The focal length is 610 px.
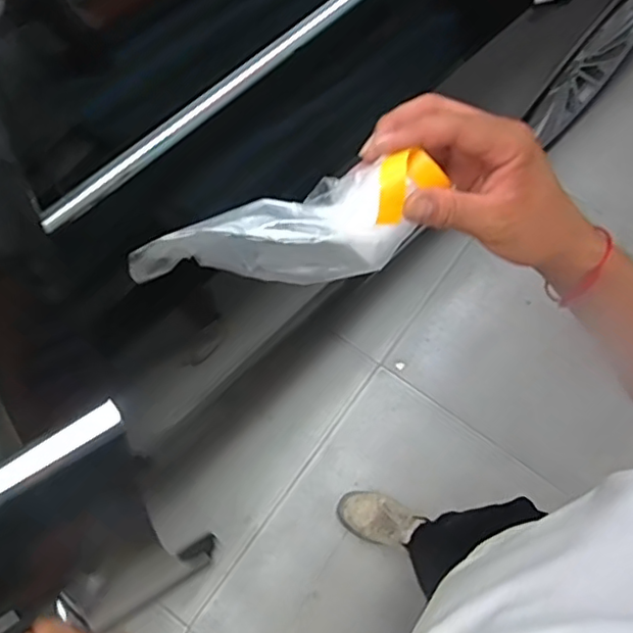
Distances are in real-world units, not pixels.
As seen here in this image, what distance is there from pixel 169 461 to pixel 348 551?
0.496 m

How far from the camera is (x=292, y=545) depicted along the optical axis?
1499 millimetres

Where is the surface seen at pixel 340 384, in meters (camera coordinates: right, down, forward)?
(0.063, 0.178, 1.601)

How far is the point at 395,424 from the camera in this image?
1.604 m

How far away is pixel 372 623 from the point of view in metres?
1.467

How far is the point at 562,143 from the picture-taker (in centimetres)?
170.3

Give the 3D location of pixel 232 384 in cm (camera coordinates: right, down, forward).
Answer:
(-21.0, 16.9, 152.4)

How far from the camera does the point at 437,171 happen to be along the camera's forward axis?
361 millimetres

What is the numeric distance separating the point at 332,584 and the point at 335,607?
5.2 cm

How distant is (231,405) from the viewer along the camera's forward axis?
1.516 metres

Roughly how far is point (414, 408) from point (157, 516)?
27.03 inches

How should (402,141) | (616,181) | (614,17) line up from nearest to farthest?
(402,141), (614,17), (616,181)

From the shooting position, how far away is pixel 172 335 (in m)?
1.469

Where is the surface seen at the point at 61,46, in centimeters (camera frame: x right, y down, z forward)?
(-42.6, -45.2, 102.5)

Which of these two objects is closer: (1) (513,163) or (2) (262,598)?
(1) (513,163)

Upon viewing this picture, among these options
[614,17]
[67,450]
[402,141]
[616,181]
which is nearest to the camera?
[402,141]

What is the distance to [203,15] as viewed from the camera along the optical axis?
201.8 centimetres

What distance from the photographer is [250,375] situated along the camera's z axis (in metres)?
1.547

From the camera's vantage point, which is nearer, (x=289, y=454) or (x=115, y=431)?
(x=115, y=431)

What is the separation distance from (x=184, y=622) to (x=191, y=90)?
1.585 m

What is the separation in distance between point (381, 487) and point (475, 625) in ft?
4.089

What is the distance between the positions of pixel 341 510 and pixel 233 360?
450 mm

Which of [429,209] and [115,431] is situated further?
[115,431]
